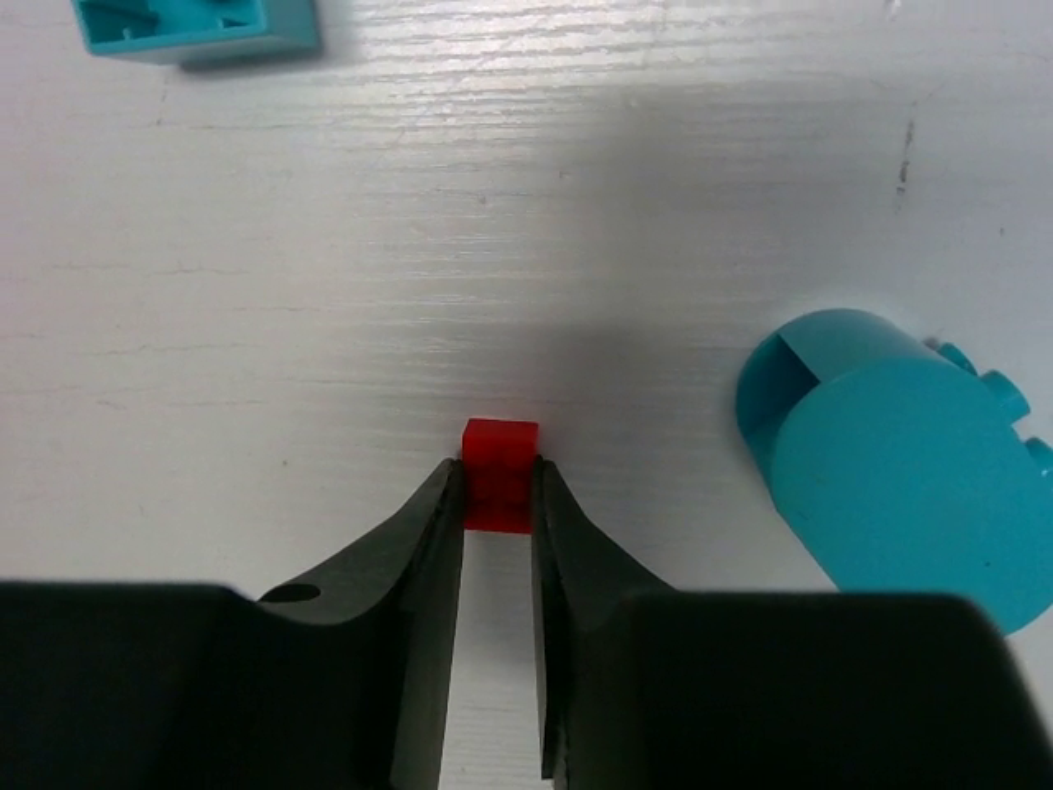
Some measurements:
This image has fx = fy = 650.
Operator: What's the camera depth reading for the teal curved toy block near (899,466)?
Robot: 108 millimeters
